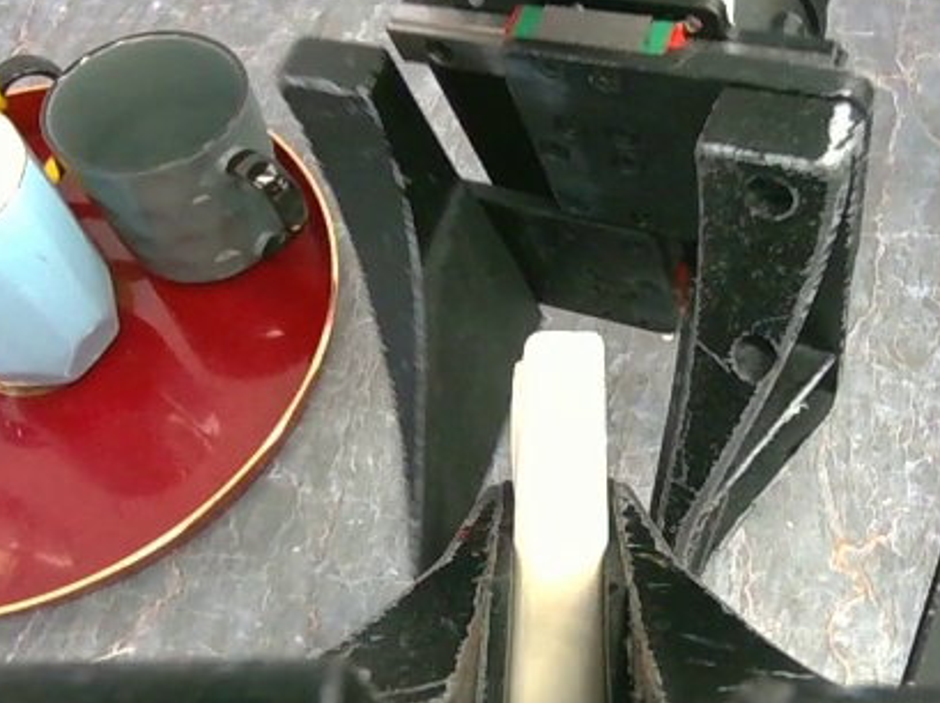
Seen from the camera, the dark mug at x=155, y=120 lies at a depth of 0.431 metres.
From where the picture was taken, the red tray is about 0.402 metres away.
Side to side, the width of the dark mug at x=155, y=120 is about 0.085 metres.
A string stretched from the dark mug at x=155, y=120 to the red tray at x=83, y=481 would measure 0.175 metres.
